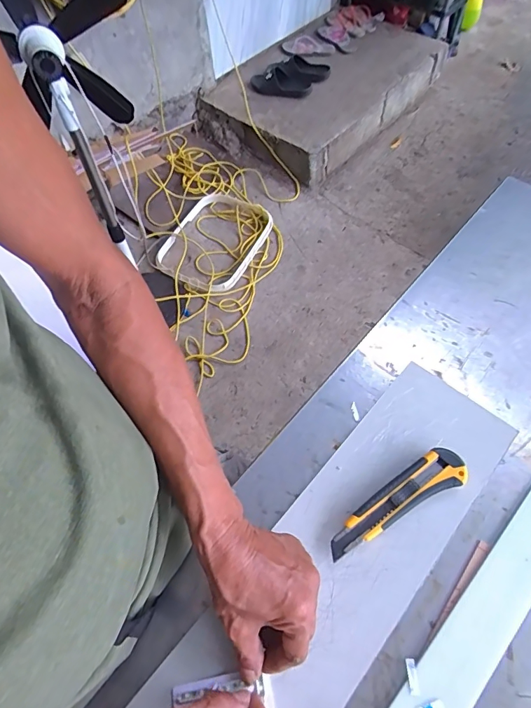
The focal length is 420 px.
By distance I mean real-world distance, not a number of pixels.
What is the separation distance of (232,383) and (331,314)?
16.86 inches

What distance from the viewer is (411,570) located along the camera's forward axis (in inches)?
15.89

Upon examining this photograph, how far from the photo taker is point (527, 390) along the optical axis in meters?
0.49

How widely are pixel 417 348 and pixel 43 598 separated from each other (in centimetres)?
45.5

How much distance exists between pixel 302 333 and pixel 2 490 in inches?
49.54

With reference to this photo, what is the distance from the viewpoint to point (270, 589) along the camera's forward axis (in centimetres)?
32.3

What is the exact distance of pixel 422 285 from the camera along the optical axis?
0.58 meters

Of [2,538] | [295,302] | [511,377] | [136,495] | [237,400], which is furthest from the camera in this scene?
[295,302]

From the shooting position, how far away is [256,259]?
5.168ft

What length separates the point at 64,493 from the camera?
0.24m

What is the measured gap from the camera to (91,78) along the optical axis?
93.7 centimetres

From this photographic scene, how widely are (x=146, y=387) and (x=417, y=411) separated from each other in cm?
31.0

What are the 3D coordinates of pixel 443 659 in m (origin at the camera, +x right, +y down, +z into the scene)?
(0.157, 0.270, 0.368)

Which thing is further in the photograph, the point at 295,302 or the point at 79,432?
the point at 295,302

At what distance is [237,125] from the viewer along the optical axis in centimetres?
177.3

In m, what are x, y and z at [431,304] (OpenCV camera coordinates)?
(0.220, -0.066, 0.554)

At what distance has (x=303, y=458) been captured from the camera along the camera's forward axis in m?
0.46

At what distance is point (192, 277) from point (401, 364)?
1.14 metres

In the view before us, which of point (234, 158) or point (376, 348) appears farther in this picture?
point (234, 158)

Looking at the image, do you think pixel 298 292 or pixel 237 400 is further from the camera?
pixel 298 292

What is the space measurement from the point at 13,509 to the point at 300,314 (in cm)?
130.6

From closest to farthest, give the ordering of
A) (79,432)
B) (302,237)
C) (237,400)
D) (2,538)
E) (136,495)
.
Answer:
1. (2,538)
2. (79,432)
3. (136,495)
4. (237,400)
5. (302,237)

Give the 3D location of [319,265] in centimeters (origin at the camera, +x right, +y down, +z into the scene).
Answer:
(20.4, -33.8, 158.8)
